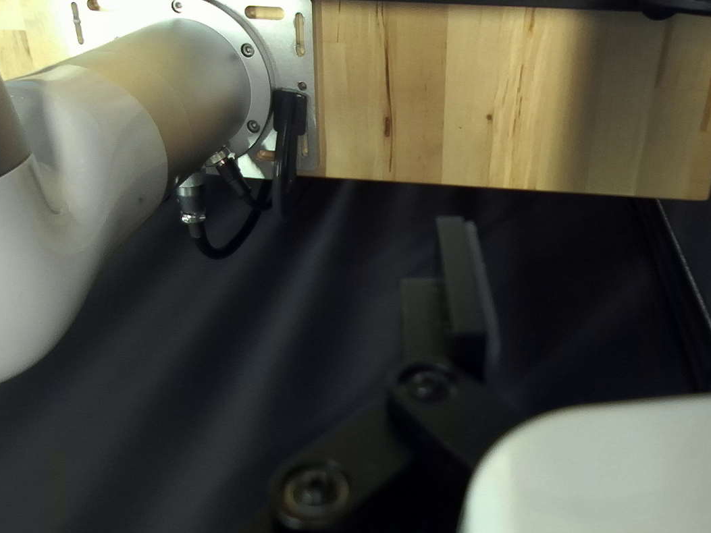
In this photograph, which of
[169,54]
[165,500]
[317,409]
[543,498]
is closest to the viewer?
[543,498]

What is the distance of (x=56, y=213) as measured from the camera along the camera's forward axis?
305 millimetres

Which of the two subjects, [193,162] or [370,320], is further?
[370,320]

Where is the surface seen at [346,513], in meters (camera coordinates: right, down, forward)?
(-0.001, 0.031, 0.091)

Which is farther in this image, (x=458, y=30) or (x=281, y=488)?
(x=458, y=30)

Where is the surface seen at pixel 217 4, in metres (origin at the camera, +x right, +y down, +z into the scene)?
(-0.095, -0.181, 0.497)

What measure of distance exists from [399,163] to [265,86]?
0.369 feet

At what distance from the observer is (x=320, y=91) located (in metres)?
0.521

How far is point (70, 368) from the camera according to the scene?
68.3 cm

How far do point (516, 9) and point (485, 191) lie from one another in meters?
0.540

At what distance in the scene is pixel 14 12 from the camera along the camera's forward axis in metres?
0.537

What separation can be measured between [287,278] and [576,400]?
35.6 cm

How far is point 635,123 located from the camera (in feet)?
1.597

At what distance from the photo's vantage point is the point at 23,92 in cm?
35.0

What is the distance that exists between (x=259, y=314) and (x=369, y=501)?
687mm

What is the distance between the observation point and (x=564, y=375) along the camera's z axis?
2.176 feet

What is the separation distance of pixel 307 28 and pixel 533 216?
531 mm

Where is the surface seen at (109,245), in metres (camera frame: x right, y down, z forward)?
(-0.115, -0.010, 0.340)

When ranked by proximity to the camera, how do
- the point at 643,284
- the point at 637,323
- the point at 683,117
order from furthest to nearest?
the point at 643,284, the point at 637,323, the point at 683,117

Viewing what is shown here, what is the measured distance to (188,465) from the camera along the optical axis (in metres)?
0.588

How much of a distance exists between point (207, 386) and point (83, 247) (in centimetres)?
37.4

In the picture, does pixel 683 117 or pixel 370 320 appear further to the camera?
pixel 370 320

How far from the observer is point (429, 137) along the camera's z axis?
522 millimetres
